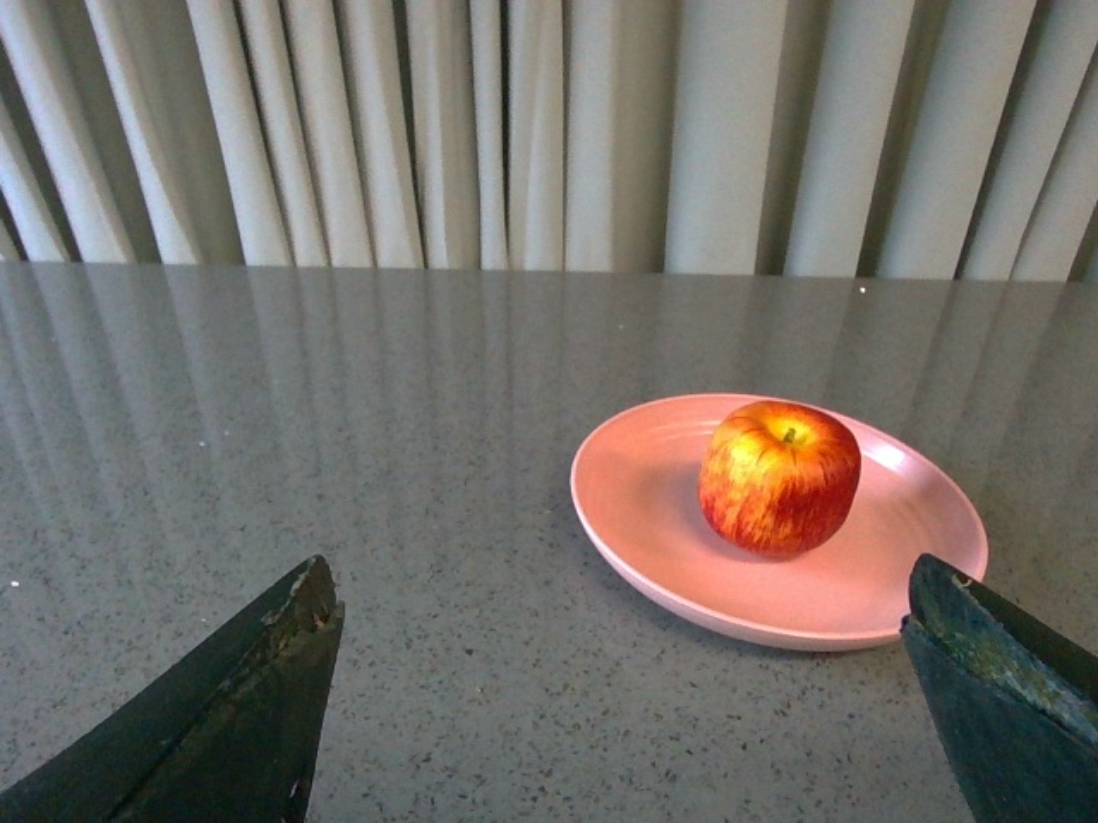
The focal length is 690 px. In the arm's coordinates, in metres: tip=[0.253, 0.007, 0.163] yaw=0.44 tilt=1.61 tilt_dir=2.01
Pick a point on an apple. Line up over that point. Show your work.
Apple: at (781, 479)
Where the gripper would land: below the image
Offset right in the image ≈ 0.094 m
Offset up in the image ≈ 0.166 m
Image right, in the arm's axes = (cos(yaw), sin(yaw)) = (cos(0.44), sin(0.44)) = (0.905, 0.426)
Image up, in the arm's axes = (-sin(yaw), cos(yaw)) = (-0.426, 0.905)
Move = offset right × image right + offset up × image up = 0.094 × (0.905, 0.426) + 0.166 × (-0.426, 0.905) = (0.014, 0.190) m
New position = tip + move = (0.253, 0.007) + (0.014, 0.190) = (0.267, 0.197) m
Length of the move = √(0.014² + 0.190²) = 0.191 m
Already lined up (within 0.02 m)? 0.191 ≥ 0.02, so no
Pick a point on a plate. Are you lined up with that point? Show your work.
Plate: at (652, 534)
Where the gripper would land: below the image
Offset right in the image ≈ 0.049 m
Offset up in the image ≈ 0.197 m
Image right, in the arm's axes = (cos(yaw), sin(yaw)) = (cos(0.44), sin(0.44)) = (0.905, 0.426)
Image up, in the arm's axes = (-sin(yaw), cos(yaw)) = (-0.426, 0.905)
Move = offset right × image right + offset up × image up = 0.049 × (0.905, 0.426) + 0.197 × (-0.426, 0.905) = (-0.040, 0.199) m
New position = tip + move = (0.253, 0.007) + (-0.040, 0.199) = (0.213, 0.206) m
Length of the move = √((-0.040)² + 0.199²) = 0.203 m
Lined up (within 0.02 m)? 0.203 ≥ 0.02, so no
